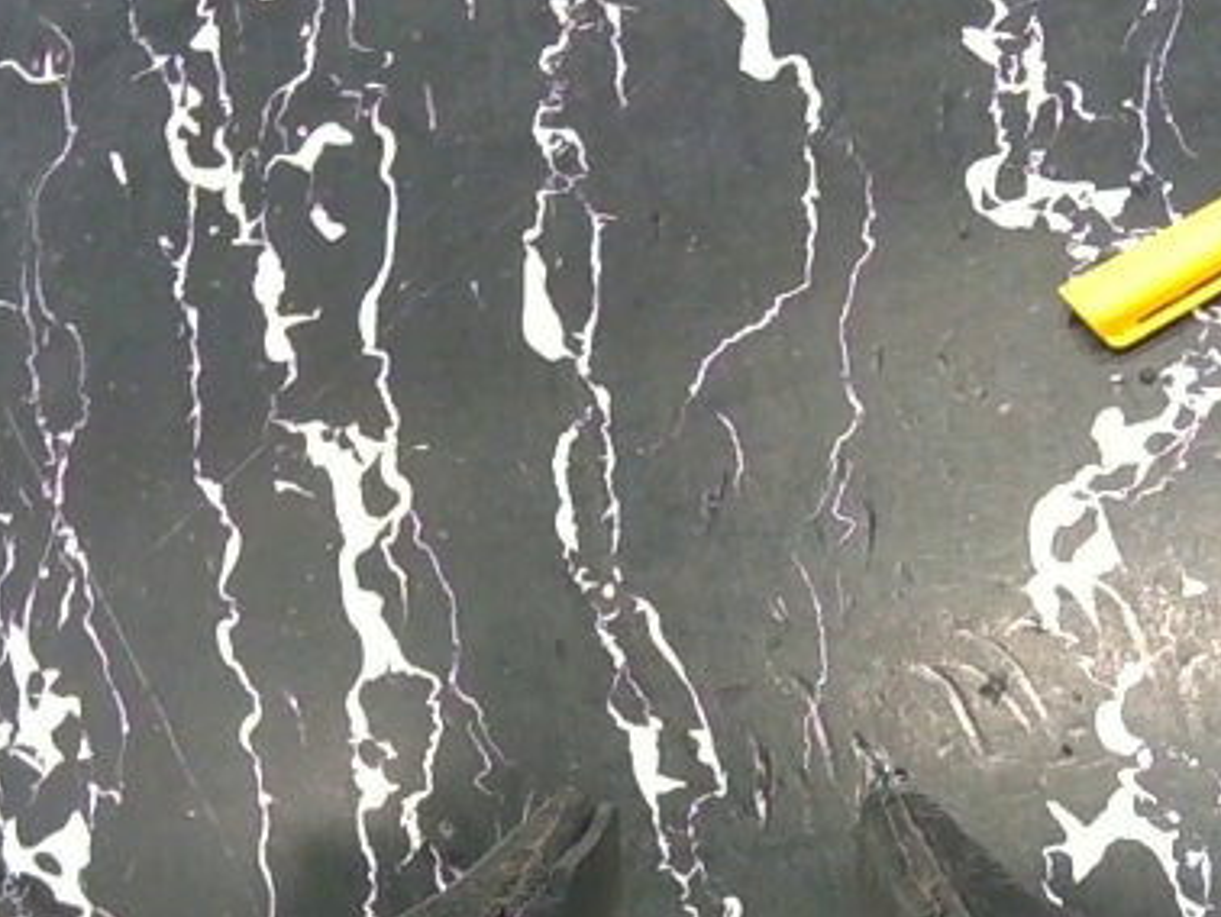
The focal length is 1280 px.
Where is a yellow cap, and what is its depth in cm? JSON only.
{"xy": [1196, 259], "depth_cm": 22.2}
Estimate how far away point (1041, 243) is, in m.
0.241
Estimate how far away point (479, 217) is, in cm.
28.3
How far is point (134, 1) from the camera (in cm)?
32.5
